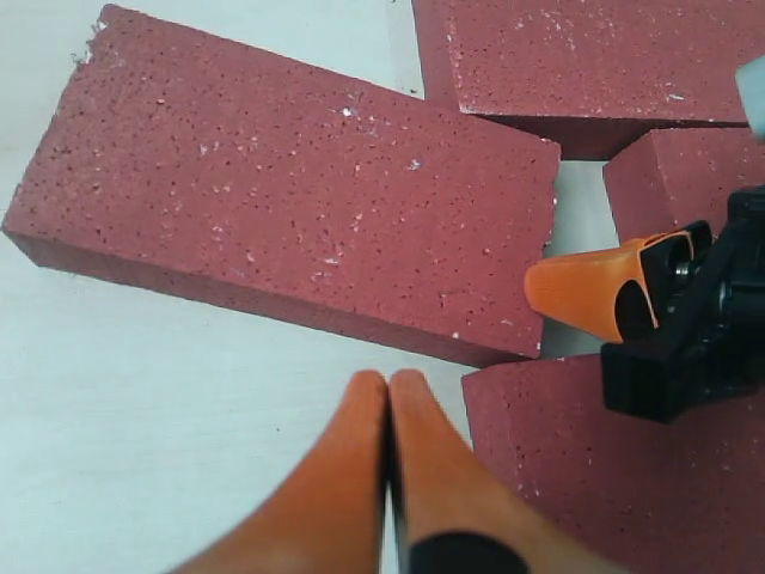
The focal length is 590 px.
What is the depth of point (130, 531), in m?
0.256
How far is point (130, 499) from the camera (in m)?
0.260
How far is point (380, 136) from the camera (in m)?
0.287
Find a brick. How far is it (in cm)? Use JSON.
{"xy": [213, 170], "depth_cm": 26.2}
